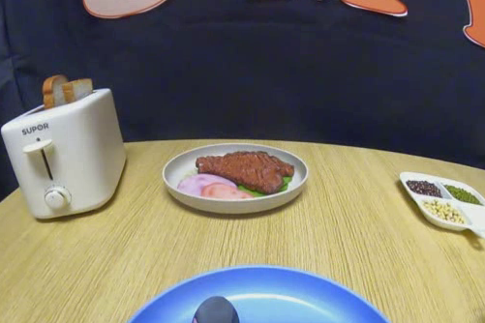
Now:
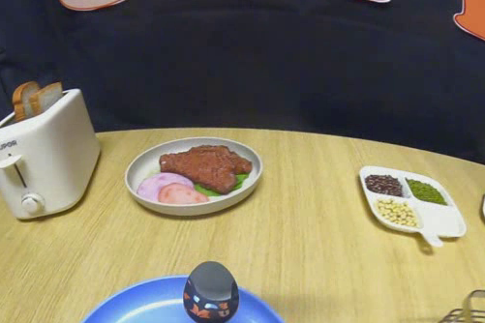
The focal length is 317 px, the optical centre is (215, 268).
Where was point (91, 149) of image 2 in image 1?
[118, 153]
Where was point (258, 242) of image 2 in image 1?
[317, 239]
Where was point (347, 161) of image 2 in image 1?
[381, 169]
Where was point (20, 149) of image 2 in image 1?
[51, 133]
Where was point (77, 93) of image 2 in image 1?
[108, 92]
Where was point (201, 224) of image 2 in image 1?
[252, 223]
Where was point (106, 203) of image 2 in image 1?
[138, 205]
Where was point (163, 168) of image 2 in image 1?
[201, 170]
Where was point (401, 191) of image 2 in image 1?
[441, 194]
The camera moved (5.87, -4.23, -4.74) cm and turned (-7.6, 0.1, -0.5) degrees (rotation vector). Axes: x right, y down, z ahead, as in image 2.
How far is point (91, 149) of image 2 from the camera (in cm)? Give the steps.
Same point in image 1: (118, 153)
Lens distortion: too large to triangulate
Estimated depth ≈ 47.3 cm
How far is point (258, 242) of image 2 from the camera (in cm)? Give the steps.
Same point in image 1: (317, 239)
Lens distortion: too large to triangulate
Estimated depth ≈ 36.5 cm
